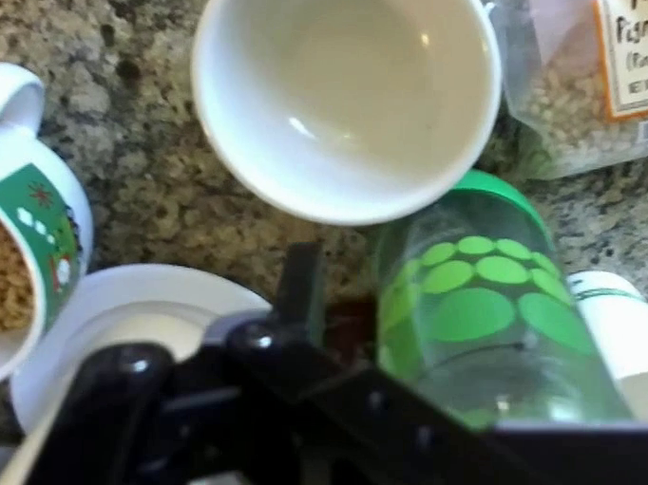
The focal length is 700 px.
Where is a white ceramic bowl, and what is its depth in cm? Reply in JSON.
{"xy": [347, 74], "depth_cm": 34.9}
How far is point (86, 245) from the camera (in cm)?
35.8
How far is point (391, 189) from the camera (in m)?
0.330
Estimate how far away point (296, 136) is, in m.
0.351
